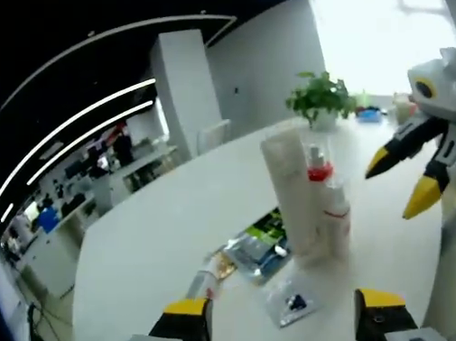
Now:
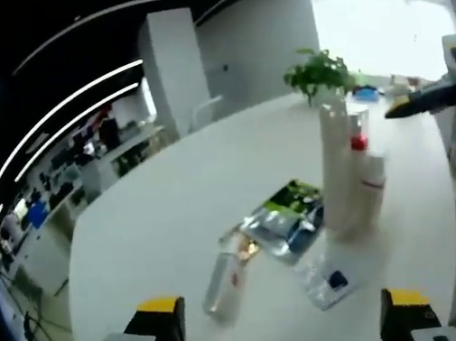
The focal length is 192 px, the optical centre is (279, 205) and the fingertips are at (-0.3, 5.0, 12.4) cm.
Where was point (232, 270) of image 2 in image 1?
[207, 286]
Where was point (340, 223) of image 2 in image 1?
[305, 250]
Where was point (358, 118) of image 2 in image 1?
[319, 150]
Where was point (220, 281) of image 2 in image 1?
[195, 294]
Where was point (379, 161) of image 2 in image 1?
[338, 192]
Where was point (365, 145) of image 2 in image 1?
[326, 176]
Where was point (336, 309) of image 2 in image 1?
[292, 329]
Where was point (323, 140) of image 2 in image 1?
[272, 174]
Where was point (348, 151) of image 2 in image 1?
[307, 182]
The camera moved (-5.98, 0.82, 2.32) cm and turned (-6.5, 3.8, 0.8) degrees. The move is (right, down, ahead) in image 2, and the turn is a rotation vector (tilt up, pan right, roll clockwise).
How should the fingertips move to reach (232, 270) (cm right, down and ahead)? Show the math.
Match in image 1: (207, 286)
Lens distortion: too large to triangulate
Depth: about 22.4 cm
Right of the camera: about -5.9 cm
Down from the camera: about 8.1 cm
From the fingertips = (right, down, depth) - fingertips = (-5.9, 8.1, 22.4) - (-0.3, 5.0, 12.4) = (-5.6, 3.1, 10.0) cm
If I closed now, would that point be between the fingertips? no
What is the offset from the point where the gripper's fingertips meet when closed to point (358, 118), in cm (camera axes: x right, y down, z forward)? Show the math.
Match in image 1: (319, 150)
Lens distortion: too large to triangulate
Depth: about 19.1 cm
Right of the camera: about 9.0 cm
Down from the camera: about -9.9 cm
From the fingertips = (right, down, depth) - fingertips = (9.0, -9.9, 19.1) - (-0.3, 5.0, 12.4) = (9.3, -14.9, 6.7) cm
If I closed now, would that point be between the fingertips? no
